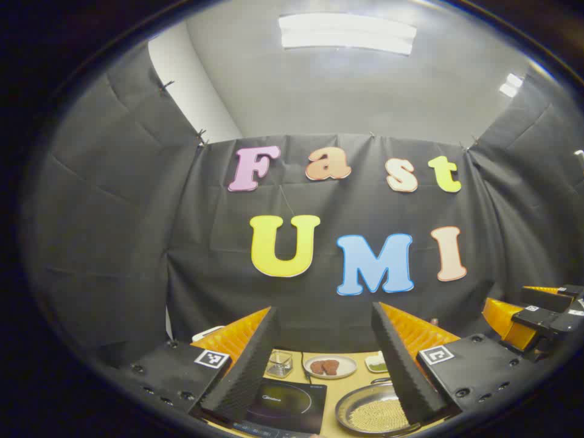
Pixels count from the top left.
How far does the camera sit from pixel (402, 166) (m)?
0.997 meters
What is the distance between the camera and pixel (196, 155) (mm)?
1288 millimeters
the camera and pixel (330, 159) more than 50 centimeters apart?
yes
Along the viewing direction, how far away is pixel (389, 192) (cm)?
94.0 centimeters
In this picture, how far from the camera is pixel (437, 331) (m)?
0.069 meters
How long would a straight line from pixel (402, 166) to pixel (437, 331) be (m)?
1.179 meters
